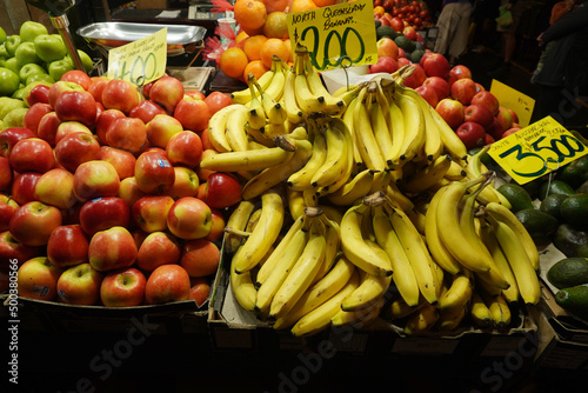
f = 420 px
Determine the length of the banana at (x=415, y=253).
A) 31.1cm
B) 16.0cm
B
Ignore everything else; how wide is the red apple at (x=34, y=222)?
A) 7.6cm
B) 14.3cm
A
Quick one: the ripe yellow banana at (x=301, y=272) or the metal tray at (x=141, y=31), which is farther out from the camera?
A) the ripe yellow banana
B) the metal tray
B
Where along the depth axis is the banana at (x=415, y=253), counting from the camera?
A) 64.6cm
B) 144.5cm
C) 216.1cm
D) 96.7cm
A
Is the width of the banana at (x=415, y=253) above 1.5cm?
A) No
B) Yes
B
Does a 2cm opening suffice to grasp the ripe yellow banana at (x=301, y=272) across its width?
A) No
B) Yes
A
